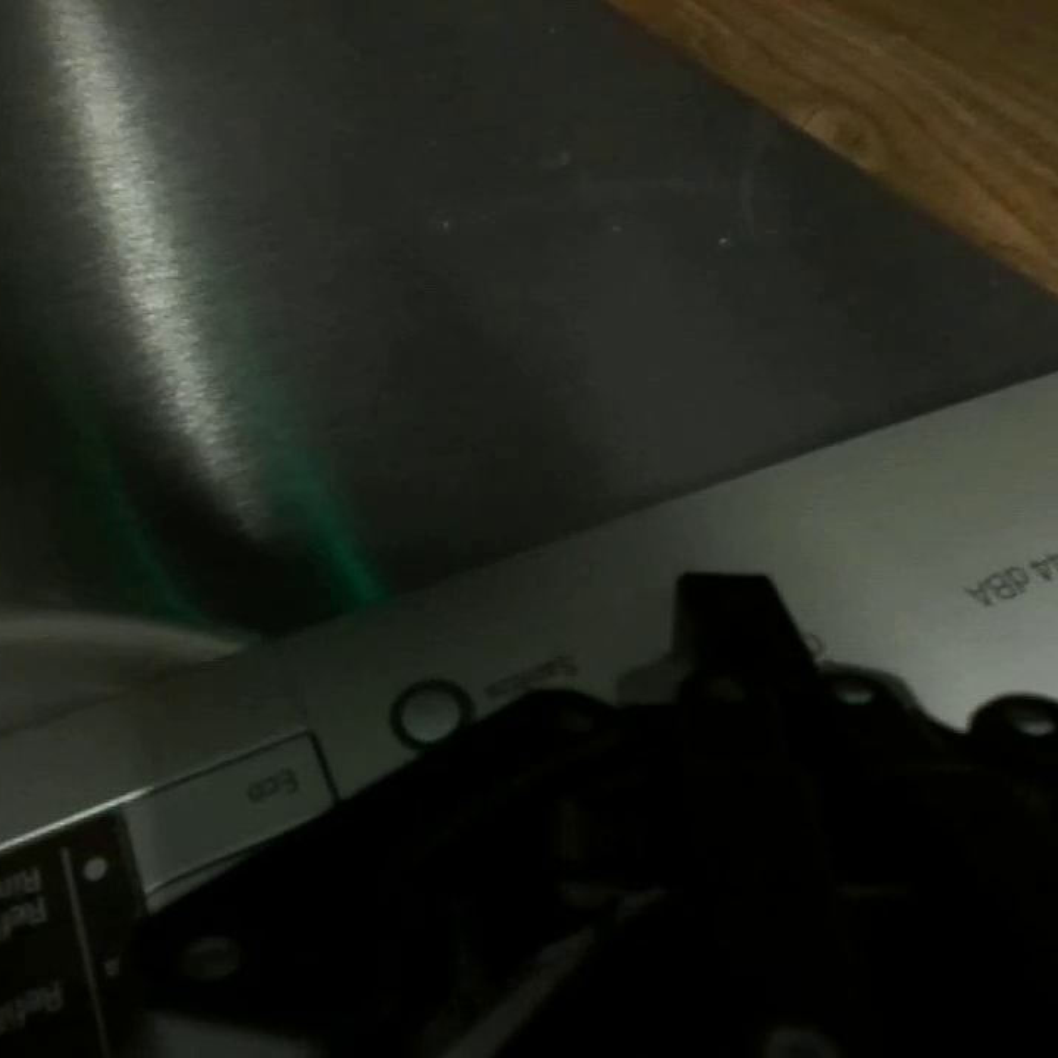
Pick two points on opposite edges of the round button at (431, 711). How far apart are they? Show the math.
Physical size ≈ 1.3 cm
Edge pixels: (394, 730), (466, 694)
Size in the image = √((466 − 394)² + (730 − 694)²) = 80 px
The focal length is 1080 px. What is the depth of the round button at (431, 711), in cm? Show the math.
Distance from the camera = focal length × physical size / size in the image = 1080 × 1.3 / 80 = 17.6 cm
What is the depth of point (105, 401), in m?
0.257
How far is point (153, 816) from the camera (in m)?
0.160
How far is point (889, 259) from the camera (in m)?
0.281
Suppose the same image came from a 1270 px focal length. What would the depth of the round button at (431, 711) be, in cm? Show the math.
Distance from the camera = focal length × physical size / size in the image = 1270 × 1.3 / 80 = 20.6 cm
